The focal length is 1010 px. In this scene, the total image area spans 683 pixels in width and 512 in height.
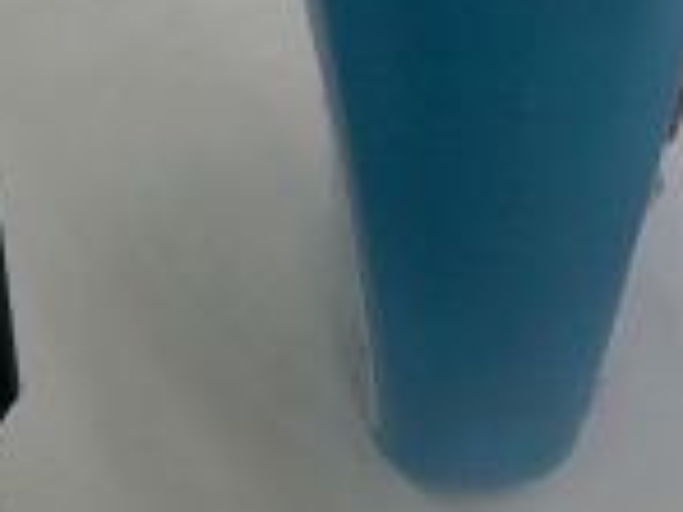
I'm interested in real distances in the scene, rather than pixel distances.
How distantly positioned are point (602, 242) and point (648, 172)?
0.011 metres

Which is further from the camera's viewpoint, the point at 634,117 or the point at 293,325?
the point at 293,325

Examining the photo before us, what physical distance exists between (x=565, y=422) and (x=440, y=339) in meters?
0.045

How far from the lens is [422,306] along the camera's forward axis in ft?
0.449

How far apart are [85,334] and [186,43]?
0.088 meters

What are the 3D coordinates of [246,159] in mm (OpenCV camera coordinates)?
(-24, -25, 252)

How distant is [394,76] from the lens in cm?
10.0

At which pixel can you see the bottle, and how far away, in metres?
(509, 25), 0.090 metres

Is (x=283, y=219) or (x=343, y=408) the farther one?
(x=283, y=219)

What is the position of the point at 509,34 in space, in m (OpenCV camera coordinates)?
(0.016, -0.020, 0.091)

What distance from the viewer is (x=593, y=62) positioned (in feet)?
0.313

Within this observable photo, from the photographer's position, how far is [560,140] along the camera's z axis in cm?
10.5

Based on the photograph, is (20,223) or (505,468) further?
(20,223)

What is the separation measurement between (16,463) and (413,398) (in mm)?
98

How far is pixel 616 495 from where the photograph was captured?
20.4 cm

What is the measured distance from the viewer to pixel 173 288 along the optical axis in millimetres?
236

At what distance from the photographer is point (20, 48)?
0.908 ft

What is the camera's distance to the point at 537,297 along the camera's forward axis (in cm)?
13.3
